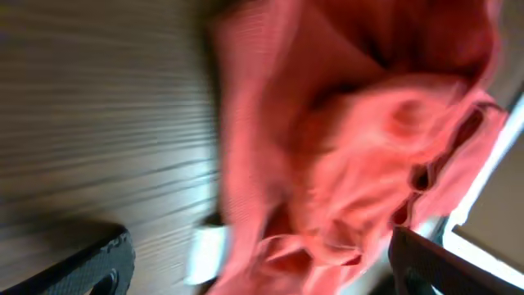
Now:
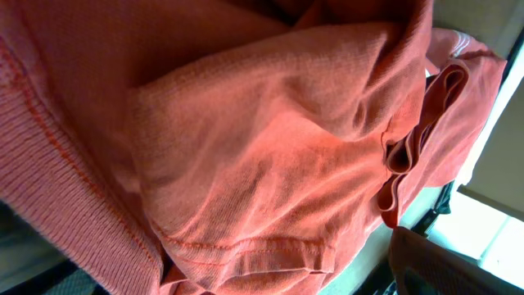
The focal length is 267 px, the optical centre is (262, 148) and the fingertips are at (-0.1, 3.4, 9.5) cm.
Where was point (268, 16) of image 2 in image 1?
[376, 63]
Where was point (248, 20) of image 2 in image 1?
[368, 64]
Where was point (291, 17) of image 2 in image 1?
[384, 63]
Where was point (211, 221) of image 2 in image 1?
[326, 189]
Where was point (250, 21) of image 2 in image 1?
[369, 65]
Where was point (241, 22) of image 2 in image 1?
[367, 64]
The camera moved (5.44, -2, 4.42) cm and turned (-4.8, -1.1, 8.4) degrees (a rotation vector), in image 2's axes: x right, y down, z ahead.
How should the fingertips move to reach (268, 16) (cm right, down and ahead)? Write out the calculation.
In image 1: (376, 63)
Lens distortion: small
Corrected for the turn = (376, 63) rotated by (4.8, 1.1, -8.4) degrees = (370, 20)
Disparity in x = 370 - 268 = 102 px
Pixels from centre = 370 - 262 = 108 px
Depth = (focal length · move right - pixels from centre · move ahead) / disparity = (267 · 5.44 - 108 · 4.42) / 102 = (1452.48 - 477.36) / 102 = 975.12 / 102 = 9.6 cm
Right of the camera = (x - centre x) · depth / focal length = (268 - 262) · 9.6 / 267 = 0.2 cm
Down from the camera = (y - centre y) · depth / focal length = (16 - 148) · 9.6 / 267 = -4.7 cm
Offset = (right, down, depth) - fingertips = (0.2, -4.7, 9.6) - (-0.1, 3.4, 9.5) = (0.3, -8.1, 0.1) cm
Between the fingers? no
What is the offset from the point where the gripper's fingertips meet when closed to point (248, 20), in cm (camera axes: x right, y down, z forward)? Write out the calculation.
In image 1: (368, 64)
Lens distortion: small
Corrected for the turn = (368, 64) rotated by (4.8, 1.1, -8.4) degrees = (362, 22)
Disparity in x = 362 - 248 = 114 px
Pixels from centre = 362 - 262 = 100 px
Depth = (focal length · move right - pixels from centre · move ahead) / disparity = (267 · 5.44 - 100 · 4.42) / 114 = (1452.48 - 442) / 114 = 1010.48 / 114 = 8.9 cm
Right of the camera = (x - centre x) · depth / focal length = (248 - 262) · 8.9 / 267 = -0.5 cm
Down from the camera = (y - centre y) · depth / focal length = (20 - 148) · 8.9 / 267 = -4.3 cm
Offset = (right, down, depth) - fingertips = (-0.5, -4.3, 8.9) - (-0.1, 3.4, 9.5) = (-0.4, -7.7, -0.6) cm
Between the fingers? no
